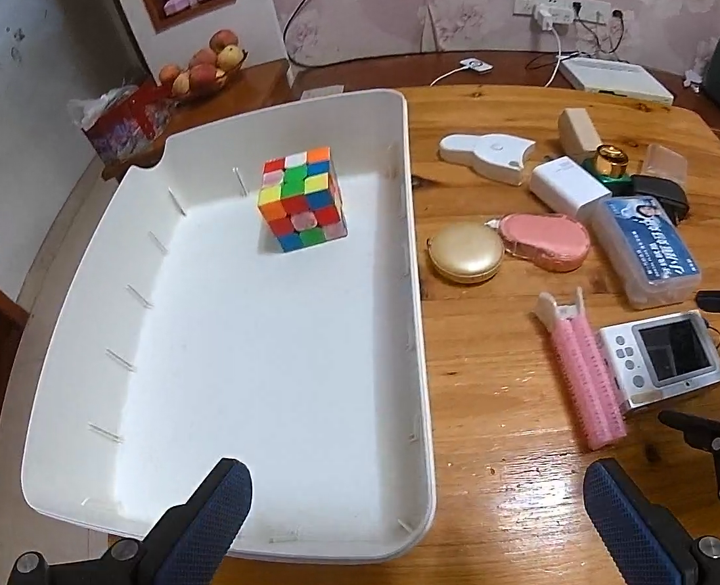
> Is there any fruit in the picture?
Yes, there is.
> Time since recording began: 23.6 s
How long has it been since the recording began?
It has been 23.6 seconds since the recording began.
> Report the point-to-point distance between point <280, 242> and the white tray at <216, 368>. A rough figure will do. Don't use digits.
one hundred seven millimetres
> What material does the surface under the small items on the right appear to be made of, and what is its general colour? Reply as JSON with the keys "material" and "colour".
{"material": "wood", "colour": "orange-brown"}
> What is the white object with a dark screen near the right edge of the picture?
It is a small handheld electronic device with a screen and several buttons.
